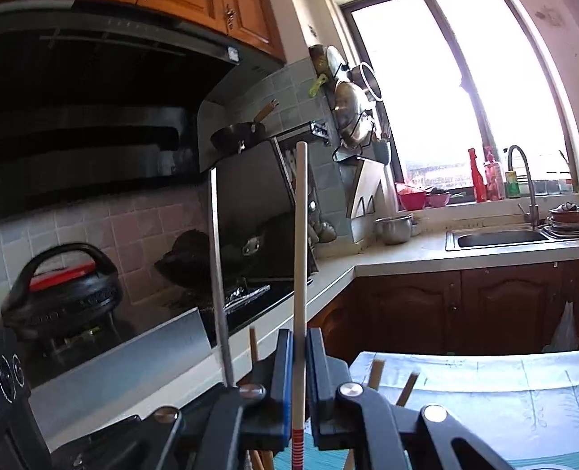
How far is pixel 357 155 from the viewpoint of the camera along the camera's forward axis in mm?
1079

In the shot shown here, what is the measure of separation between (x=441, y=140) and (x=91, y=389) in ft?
6.003

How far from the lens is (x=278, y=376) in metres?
0.092

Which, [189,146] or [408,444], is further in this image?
[189,146]

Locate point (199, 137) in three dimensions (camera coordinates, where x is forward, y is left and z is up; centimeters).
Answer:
(116.6, 41.4, 45.5)

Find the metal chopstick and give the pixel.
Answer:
[217,270]

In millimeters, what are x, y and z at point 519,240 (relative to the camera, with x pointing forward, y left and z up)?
(743, -831, 6)

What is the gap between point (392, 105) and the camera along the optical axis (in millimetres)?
1534

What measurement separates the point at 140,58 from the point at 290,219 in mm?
749

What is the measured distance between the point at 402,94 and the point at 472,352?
4.959 ft

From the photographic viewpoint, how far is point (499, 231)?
959 mm

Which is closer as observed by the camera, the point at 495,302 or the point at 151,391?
the point at 151,391

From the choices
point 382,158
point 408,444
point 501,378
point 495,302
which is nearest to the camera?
point 408,444

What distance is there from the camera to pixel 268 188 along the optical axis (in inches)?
36.06

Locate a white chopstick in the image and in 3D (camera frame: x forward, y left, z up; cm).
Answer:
(300, 247), at (14.2, -0.6, -0.7)

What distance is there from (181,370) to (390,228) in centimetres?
100.1

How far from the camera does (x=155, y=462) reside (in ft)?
0.155

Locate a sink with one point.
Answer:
(494, 238)

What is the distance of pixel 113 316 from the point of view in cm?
51.9

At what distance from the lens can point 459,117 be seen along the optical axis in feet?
4.338
